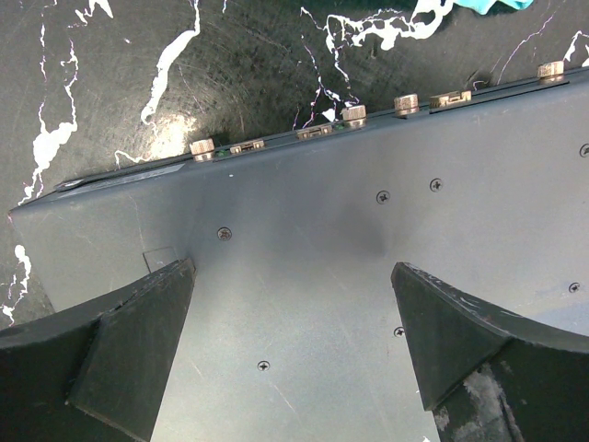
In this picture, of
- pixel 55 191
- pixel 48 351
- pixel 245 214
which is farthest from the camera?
pixel 55 191

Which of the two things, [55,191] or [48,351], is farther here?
[55,191]

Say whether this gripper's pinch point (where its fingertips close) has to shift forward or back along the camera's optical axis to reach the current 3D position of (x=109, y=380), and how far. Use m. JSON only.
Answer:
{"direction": "back", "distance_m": 0.064}

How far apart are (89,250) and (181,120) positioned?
7.4cm

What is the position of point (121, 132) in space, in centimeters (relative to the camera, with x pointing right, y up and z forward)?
(-8.5, 4.5, 17.4)

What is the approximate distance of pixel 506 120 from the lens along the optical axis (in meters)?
0.14

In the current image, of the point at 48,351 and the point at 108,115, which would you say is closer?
the point at 48,351

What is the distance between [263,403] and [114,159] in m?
0.14

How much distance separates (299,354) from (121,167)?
12.7 centimetres

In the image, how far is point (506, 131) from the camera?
14.6 centimetres

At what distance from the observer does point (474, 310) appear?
0.09 meters

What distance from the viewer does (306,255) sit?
6.01 inches

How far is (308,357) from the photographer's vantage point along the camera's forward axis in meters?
0.17

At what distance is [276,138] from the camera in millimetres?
175

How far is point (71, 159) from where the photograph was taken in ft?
0.57

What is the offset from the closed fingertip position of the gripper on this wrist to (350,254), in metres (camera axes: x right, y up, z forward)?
(0.025, 0.006, 0.006)

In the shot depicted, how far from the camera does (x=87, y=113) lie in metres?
0.17

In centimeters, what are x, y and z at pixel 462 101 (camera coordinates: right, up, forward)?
(7.0, 5.2, 15.0)

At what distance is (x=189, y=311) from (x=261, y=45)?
4.99 inches

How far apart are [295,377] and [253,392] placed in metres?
0.02

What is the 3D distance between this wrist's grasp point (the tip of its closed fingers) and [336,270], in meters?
0.02

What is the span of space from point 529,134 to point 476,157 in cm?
2.4

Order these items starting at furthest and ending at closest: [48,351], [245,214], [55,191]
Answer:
[55,191] > [245,214] > [48,351]

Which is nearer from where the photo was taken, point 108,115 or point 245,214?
point 245,214

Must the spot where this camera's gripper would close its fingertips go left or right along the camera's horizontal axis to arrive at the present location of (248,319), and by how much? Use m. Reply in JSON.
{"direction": "left", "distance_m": 0.019}

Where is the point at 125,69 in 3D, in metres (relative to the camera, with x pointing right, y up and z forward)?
(-0.079, 0.072, 0.166)

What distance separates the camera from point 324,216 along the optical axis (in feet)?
0.49
